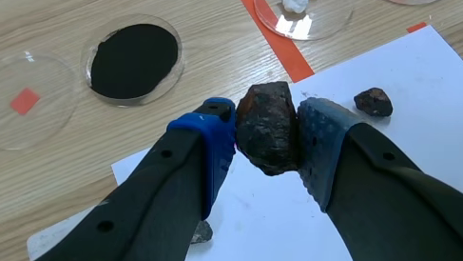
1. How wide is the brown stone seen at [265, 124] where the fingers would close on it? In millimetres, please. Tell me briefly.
The brown stone seen at [265, 124]: about 23 millimetres.
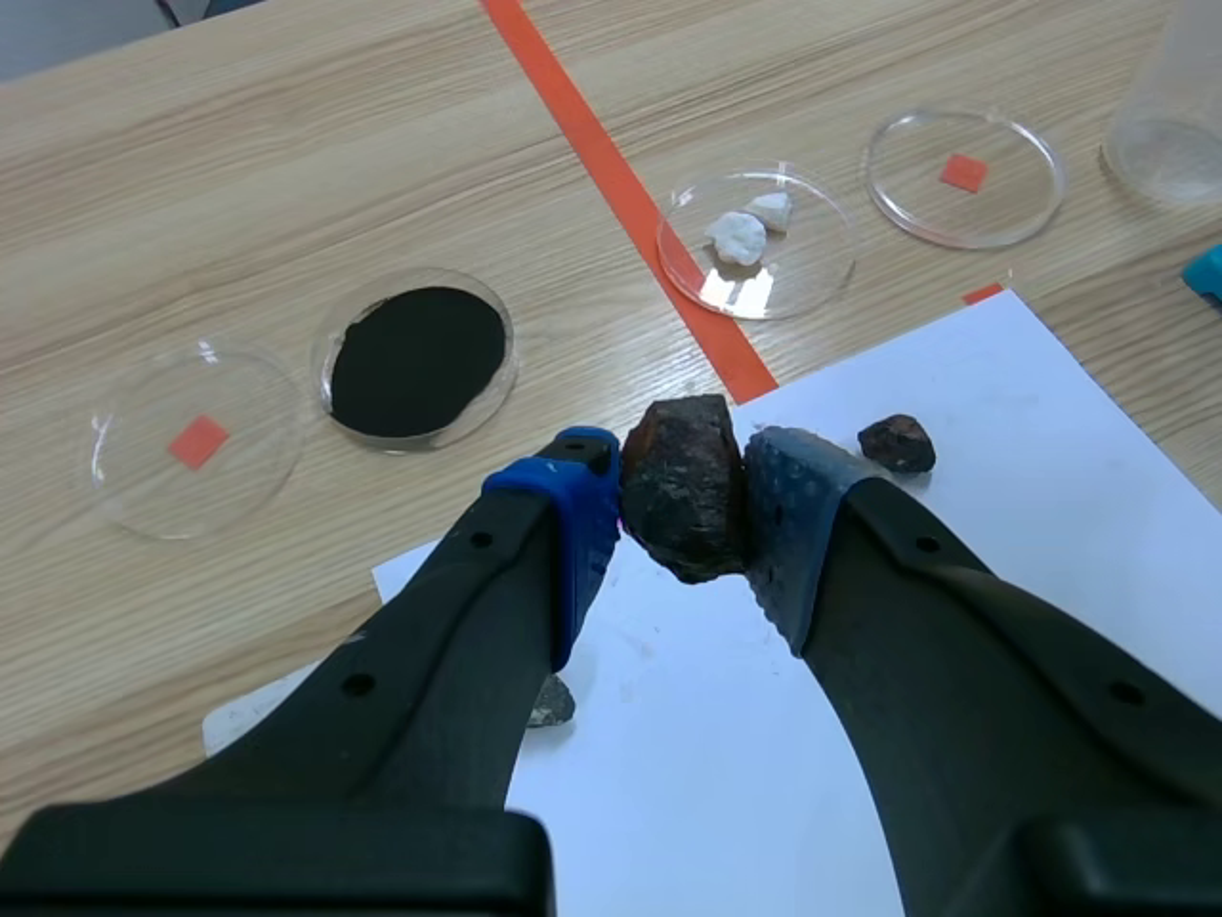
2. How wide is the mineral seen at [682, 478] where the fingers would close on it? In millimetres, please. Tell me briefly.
The mineral seen at [682, 478]: about 24 millimetres.
